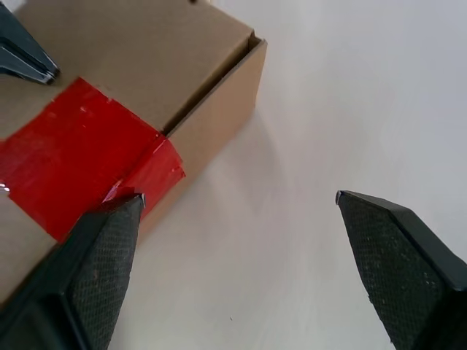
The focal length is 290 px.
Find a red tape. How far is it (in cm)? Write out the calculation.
Location: (86, 152)
Edge pixels: (29, 214), (142, 120)
Apparent size = sqrt((142 - 29)^2 + (214 - 120)^2) = 147 px
Actual size: about 4.9 cm
Distance from the camera = focal length * actual size / apparent size = 290 * 4.9 / 147 = 9.7 cm
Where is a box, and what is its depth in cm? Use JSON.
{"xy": [180, 63], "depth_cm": 11.1}
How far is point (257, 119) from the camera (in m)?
0.17
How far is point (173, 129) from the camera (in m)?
0.11
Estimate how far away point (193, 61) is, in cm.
11.1
